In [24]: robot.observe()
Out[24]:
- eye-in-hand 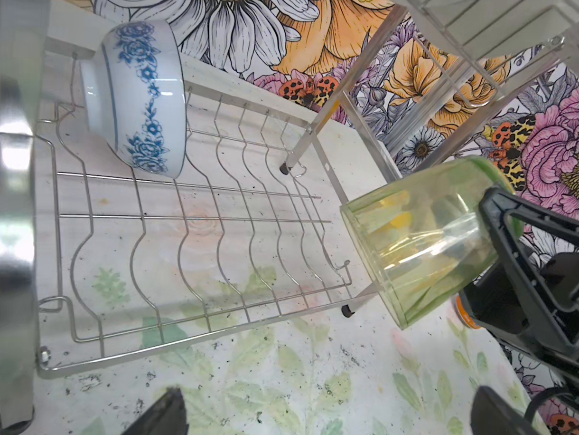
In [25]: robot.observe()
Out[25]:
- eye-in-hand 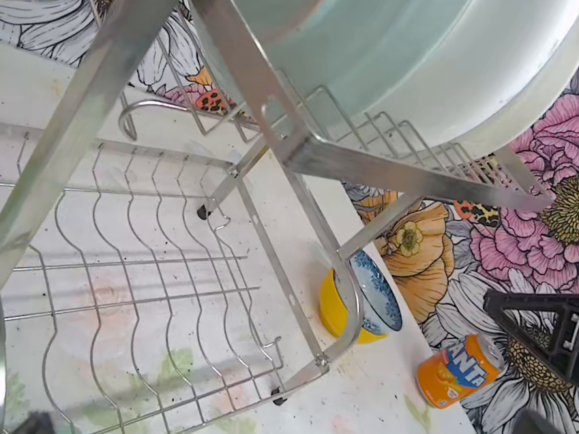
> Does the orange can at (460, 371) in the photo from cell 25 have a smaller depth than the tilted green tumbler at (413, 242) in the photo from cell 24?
No.
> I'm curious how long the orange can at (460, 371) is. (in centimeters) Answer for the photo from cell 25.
11.4
